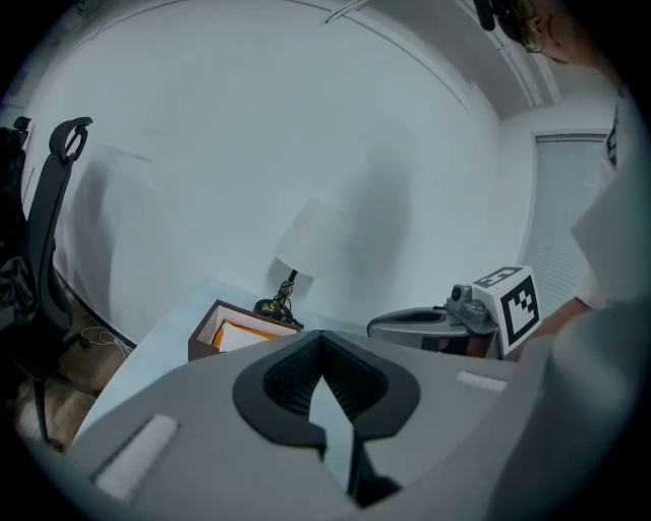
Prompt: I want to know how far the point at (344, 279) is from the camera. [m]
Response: ~0.588m.

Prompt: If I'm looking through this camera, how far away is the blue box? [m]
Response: Blue box not found.

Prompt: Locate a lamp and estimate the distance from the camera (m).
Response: (308, 240), 0.354m

